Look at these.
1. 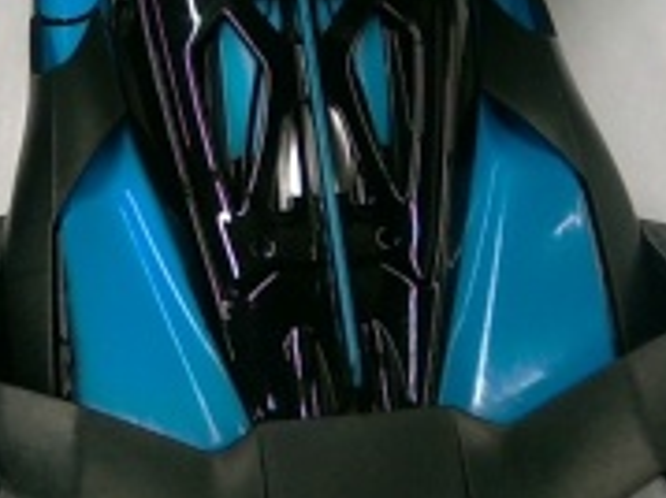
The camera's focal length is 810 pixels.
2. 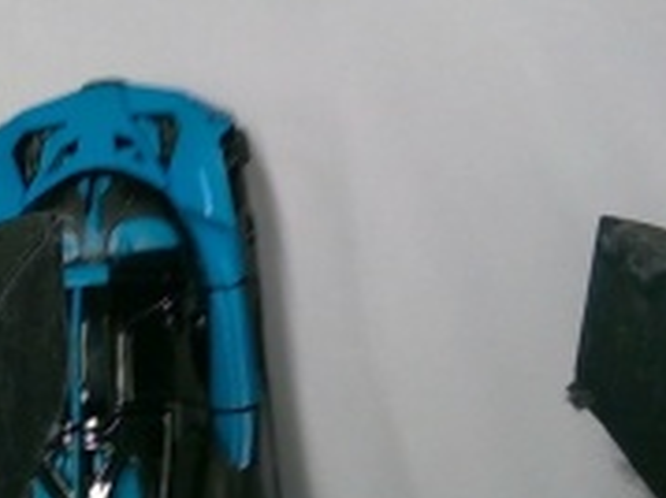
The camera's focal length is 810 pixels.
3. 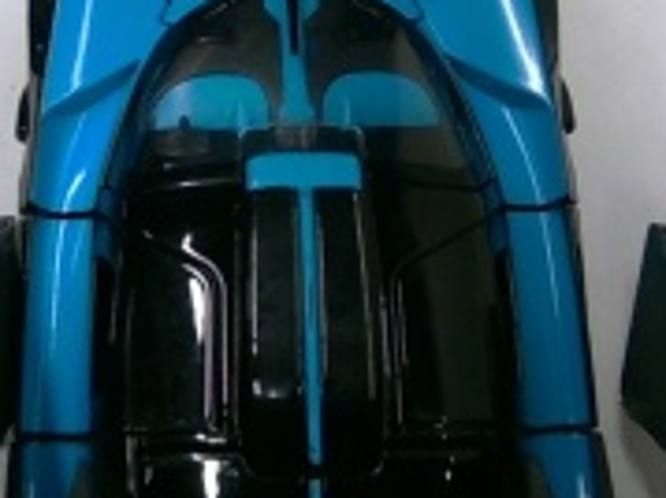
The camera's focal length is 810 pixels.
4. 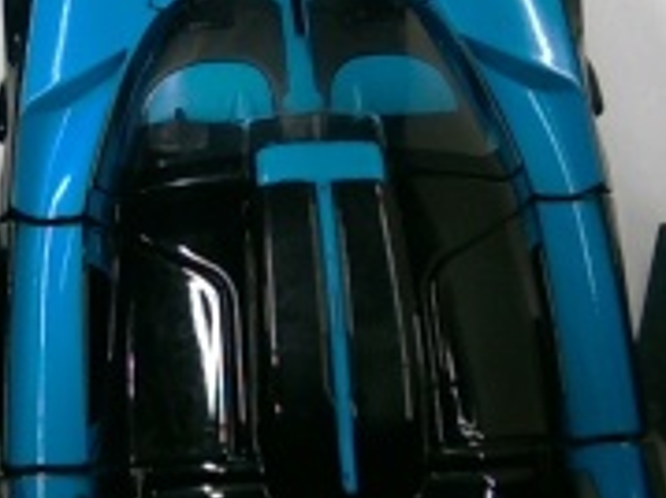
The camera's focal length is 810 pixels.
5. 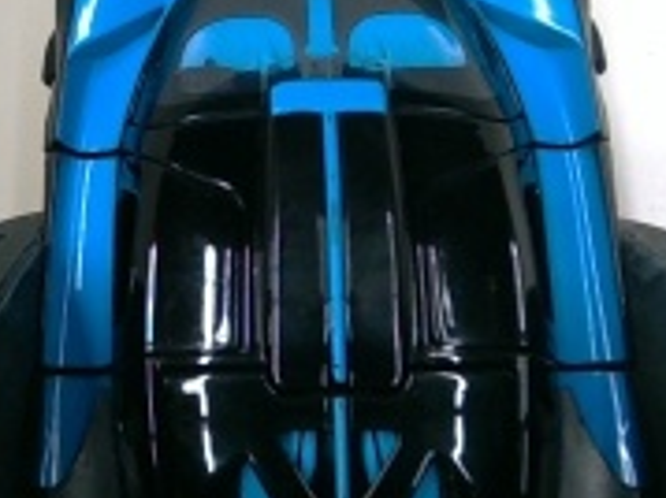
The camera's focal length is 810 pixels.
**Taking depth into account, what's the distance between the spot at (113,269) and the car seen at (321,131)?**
They're about 23 millimeters apart.

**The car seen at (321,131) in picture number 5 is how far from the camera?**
Depth: 72 millimeters.

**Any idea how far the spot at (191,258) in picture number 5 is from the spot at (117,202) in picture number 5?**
It comes to 9 millimeters.

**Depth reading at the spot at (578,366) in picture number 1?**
I'd estimate 73 millimeters.

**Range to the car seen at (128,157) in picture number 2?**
That's 175 millimeters.

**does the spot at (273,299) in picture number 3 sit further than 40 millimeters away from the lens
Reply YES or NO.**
YES

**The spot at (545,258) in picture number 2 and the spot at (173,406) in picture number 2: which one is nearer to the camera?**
Pretty sure it's the spot at (173,406) in picture number 2.

